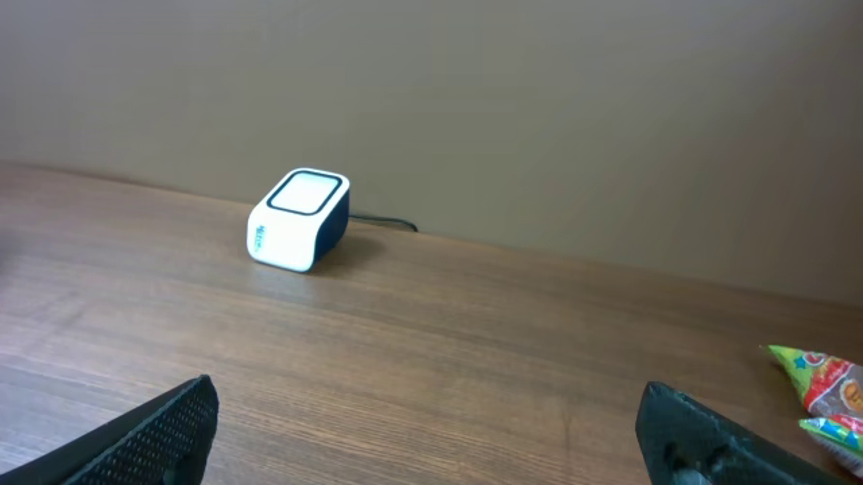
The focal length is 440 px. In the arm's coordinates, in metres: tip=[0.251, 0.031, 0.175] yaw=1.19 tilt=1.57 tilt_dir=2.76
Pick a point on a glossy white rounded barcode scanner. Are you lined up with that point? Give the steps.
Glossy white rounded barcode scanner: at (298, 220)
Where the gripper would land, going straight down: below the picture
Gap right in the picture ≈ -0.135 m
Gap up in the picture ≈ 0.389 m
Picture right, in the arm's axes = (cos(yaw), sin(yaw)) = (cos(1.19), sin(1.19)) = (0.372, 0.928)
Picture up, in the arm's axes = (-sin(yaw), cos(yaw)) = (-0.928, 0.372)
Move = gap right · picture right + gap up · picture up = -0.135 · (0.372, 0.928) + 0.389 · (-0.928, 0.372) = (-0.411, 0.019) m
Goal = tip + move = (0.251, 0.031) + (-0.411, 0.019) = (-0.160, 0.050) m
Length of the move = √((-0.411)² + 0.019²) = 0.411 m
Lined up (within 0.02 m)? 0.411 ≥ 0.02, so no
